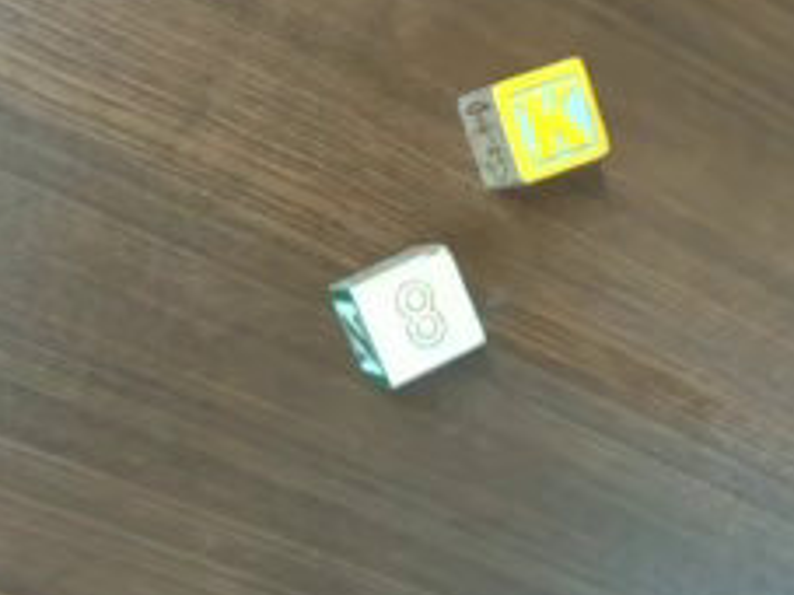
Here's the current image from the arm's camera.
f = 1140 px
> Assuming the camera doesn't move, which way should the yellow cube at <536, 113> be pushed sideways so it sits in the horizontal centre of the image?
Left
> So the gripper opens to 2 cm. Is the yellow cube at <536, 113> too wide for it?
Yes
